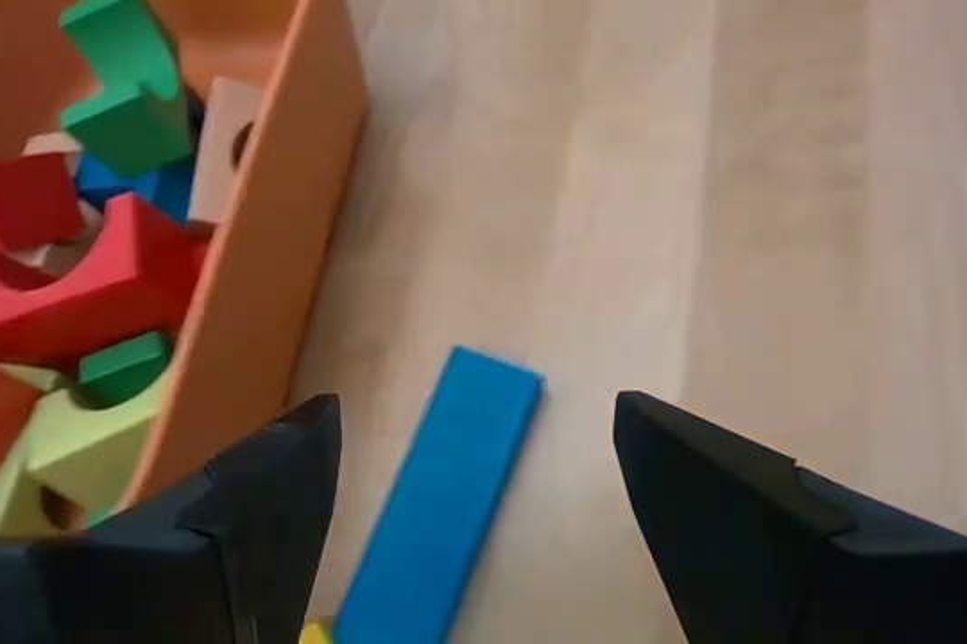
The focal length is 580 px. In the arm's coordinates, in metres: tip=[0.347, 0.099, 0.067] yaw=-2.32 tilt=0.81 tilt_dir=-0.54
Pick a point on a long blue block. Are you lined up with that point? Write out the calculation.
Long blue block: at (446, 492)
Spot straight below the gripper: (507, 485)
Gap right in the picture: about -0.018 m
Gap up in the picture: about -0.001 m
Picture right, in the arm's axes = (cos(yaw), sin(yaw)) = (cos(-2.32), sin(-2.32)) = (-0.681, -0.732)
Picture up, in the arm's axes = (-sin(yaw), cos(yaw)) = (0.732, -0.681)
Move = gap right * picture right + gap up * picture up = -0.018 * (-0.681, -0.732) + (-0.001) * (0.732, -0.681) = (0.012, 0.014) m
Goal = tip + move = (0.347, 0.099) + (0.012, 0.014) = (0.359, 0.113) m
Length of the move = sqrt(0.012^2 + 0.014^2) = 0.018 m
Lined up (within 0.02 m)? 0.018 < 0.02, so yes
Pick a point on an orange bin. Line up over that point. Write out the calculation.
Orange bin: at (258, 269)
Spot straight below the gripper: (507, 485)
Gap right in the picture: about -0.058 m
Gap up in the picture: about 0.050 m
Picture right, in the arm's axes = (cos(yaw), sin(yaw)) = (cos(-2.32), sin(-2.32)) = (-0.681, -0.732)
Picture up, in the arm's axes = (-sin(yaw), cos(yaw)) = (0.732, -0.681)
Move = gap right * picture right + gap up * picture up = -0.058 * (-0.681, -0.732) + 0.050 * (0.732, -0.681) = (0.076, 0.008) m
Goal = tip + move = (0.347, 0.099) + (0.076, 0.008) = (0.423, 0.107) m
Length of the move = sqrt(0.076^2 + 0.008^2) = 0.076 m
Lined up already (within 0.02 m)? 0.076 >= 0.02, so no
